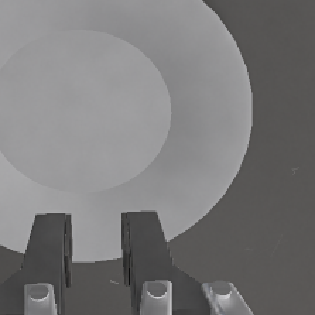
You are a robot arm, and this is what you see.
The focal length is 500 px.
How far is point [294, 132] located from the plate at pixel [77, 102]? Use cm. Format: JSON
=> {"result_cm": 9.9}
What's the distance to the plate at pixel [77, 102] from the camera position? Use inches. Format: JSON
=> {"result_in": 8.1}
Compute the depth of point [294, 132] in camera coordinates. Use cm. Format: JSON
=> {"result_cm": 23.2}
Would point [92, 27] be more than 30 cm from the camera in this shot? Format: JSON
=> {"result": false}
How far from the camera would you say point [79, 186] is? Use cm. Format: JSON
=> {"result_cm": 23.0}
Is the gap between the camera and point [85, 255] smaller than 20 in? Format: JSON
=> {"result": true}
